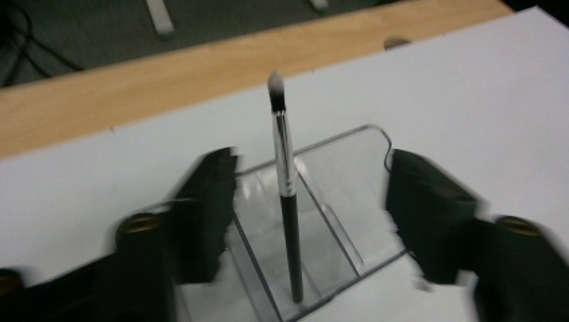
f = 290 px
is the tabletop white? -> Yes, with a wood-toned edge.
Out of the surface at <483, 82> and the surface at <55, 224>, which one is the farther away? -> The surface at <483, 82>.
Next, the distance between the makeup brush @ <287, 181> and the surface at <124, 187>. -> Around 16.3 cm.
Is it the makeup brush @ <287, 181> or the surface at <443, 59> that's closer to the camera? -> The makeup brush @ <287, 181>.
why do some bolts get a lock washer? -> It helps keep the bolt or nut from working loose under vibration.
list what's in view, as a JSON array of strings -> ["makeup brush", "clear plastic organizer", "white tabletop with wood-toned edge", "black gripper fingers", "dark cables", "dark floor"]
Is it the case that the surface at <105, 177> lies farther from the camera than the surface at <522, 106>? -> No.
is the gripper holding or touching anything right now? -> No, the fingers are open and don't appear to be gripping anything.
